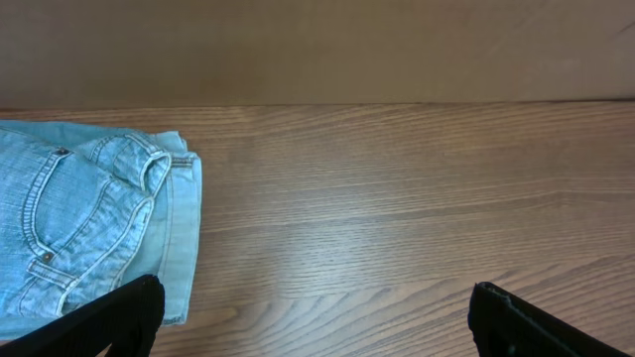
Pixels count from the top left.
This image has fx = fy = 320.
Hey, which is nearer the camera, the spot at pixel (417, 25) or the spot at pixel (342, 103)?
The nearer one is the spot at pixel (417, 25).
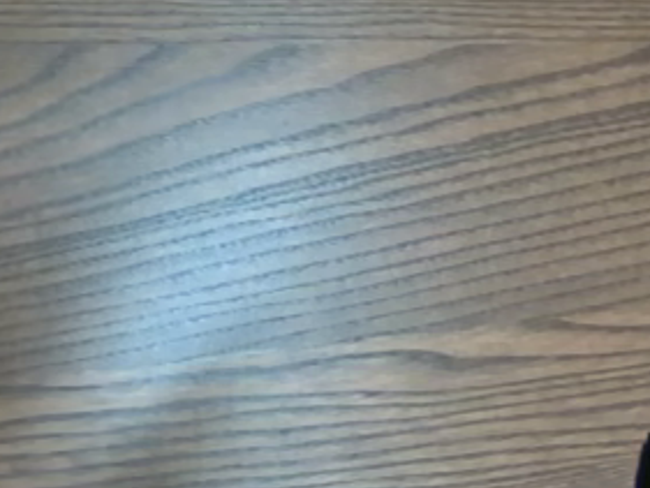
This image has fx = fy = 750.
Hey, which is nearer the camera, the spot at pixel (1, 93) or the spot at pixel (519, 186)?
The nearer one is the spot at pixel (1, 93).
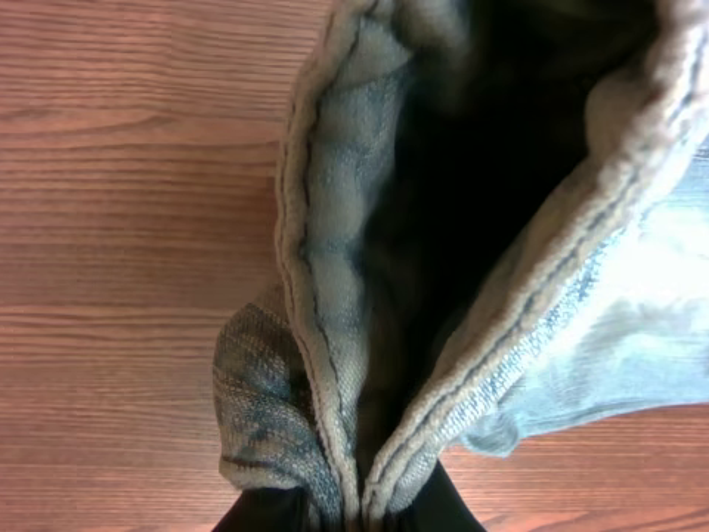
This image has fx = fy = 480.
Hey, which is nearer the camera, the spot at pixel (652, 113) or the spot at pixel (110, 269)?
The nearer one is the spot at pixel (652, 113).
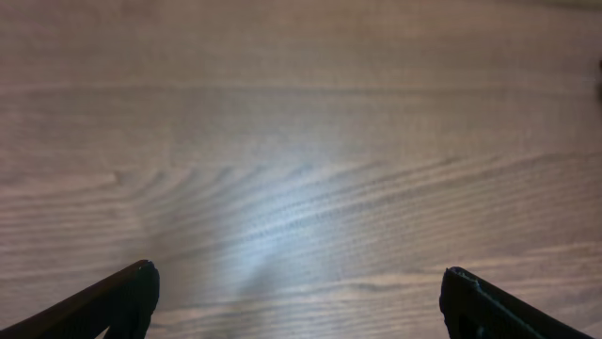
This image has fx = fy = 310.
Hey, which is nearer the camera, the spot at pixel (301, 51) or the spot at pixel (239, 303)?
The nearer one is the spot at pixel (239, 303).
